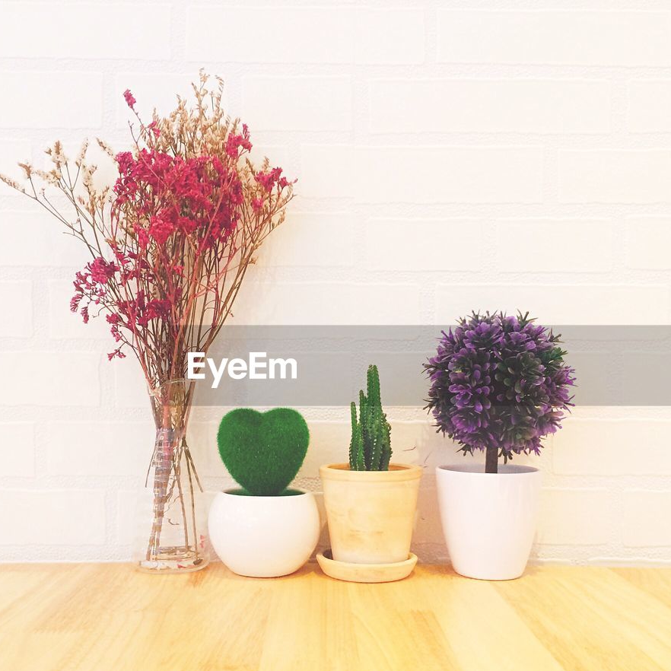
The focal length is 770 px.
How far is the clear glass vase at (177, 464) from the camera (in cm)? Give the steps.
Edge pixels: (189, 380), (174, 572)
Actual span ~ 25.5 cm
Span in the image = sqrt((189 - 174)**2 + (572 - 380)**2) = 193 px
Depth = focal length * actual span / span in the image = 770 * 25.5 / 193 = 101.7 cm
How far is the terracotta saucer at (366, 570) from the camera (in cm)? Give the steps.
Edge pixels: (316, 560), (416, 565)
Actual span ~ 12.7 cm
Span in the image = sqrt((416 - 316)**2 + (565 - 560)**2) = 100 px
Depth = focal length * actual span / span in the image = 770 * 12.7 / 100 = 97.8 cm
